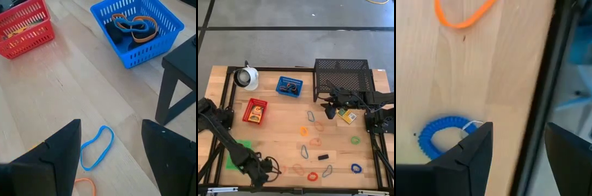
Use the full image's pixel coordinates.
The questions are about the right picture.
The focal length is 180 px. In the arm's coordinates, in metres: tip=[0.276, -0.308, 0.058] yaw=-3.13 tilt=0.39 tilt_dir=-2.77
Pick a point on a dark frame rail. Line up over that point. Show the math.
Dark frame rail: pixel (541, 103)
Where the gripper would land: (489, 106)
Error right in the picture ≈ 0.053 m
Error up in the picture ≈ -0.001 m
Picture right, in the arm's axes = (cos(yaw), sin(yaw)) = (cos(-3.13), sin(-3.13)) = (-1.000, -0.012)
Picture up, in the arm's axes = (-sin(yaw), cos(yaw)) = (0.012, -1.000)
Move = error right * picture right + error up * picture up = 0.053 * (-1.000, -0.012) + (-0.001) * (0.012, -1.000) = (-0.053, 0.000) m
Target = tip + move = (0.276, -0.308) + (-0.053, 0.000) = (0.223, -0.308) m
Distance to move = sqrt((-0.053)^2 + 0.000^2) = 0.053 m
Lined up already (within 0.02 m)? 0.053 >= 0.02, so no
